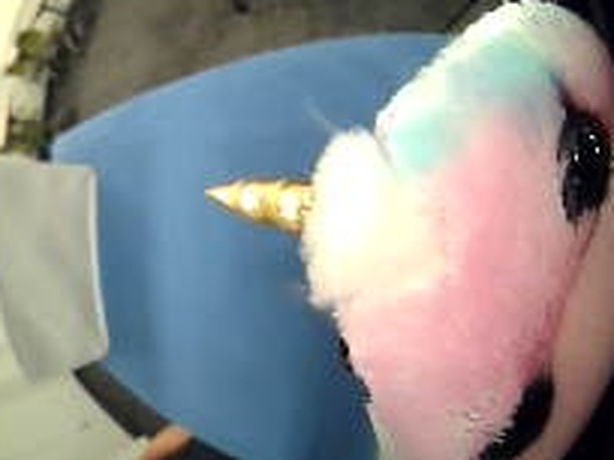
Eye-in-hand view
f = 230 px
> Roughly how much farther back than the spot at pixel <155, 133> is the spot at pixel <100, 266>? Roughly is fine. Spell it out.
Fifty-two millimetres
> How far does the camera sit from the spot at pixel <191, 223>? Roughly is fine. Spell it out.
Two hundred three millimetres
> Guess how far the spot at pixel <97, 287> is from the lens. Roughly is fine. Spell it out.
Two hundred fifty millimetres
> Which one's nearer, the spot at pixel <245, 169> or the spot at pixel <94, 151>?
The spot at pixel <245, 169>
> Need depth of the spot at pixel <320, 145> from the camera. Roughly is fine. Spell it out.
One hundred seventy millimetres
